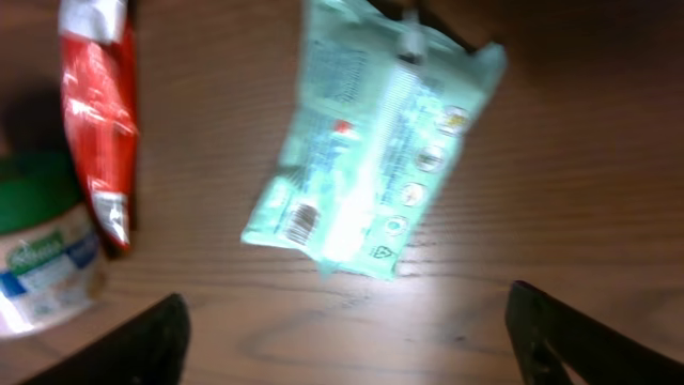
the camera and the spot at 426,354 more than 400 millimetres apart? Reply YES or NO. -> NO
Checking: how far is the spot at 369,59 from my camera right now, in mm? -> Approximately 132 millimetres
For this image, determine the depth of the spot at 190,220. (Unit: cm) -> Approximately 21 centimetres
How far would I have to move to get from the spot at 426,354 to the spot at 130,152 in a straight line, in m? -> Approximately 0.21 metres
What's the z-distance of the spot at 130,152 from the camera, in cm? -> Approximately 19 centimetres
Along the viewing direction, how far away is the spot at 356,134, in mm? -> Approximately 143 millimetres
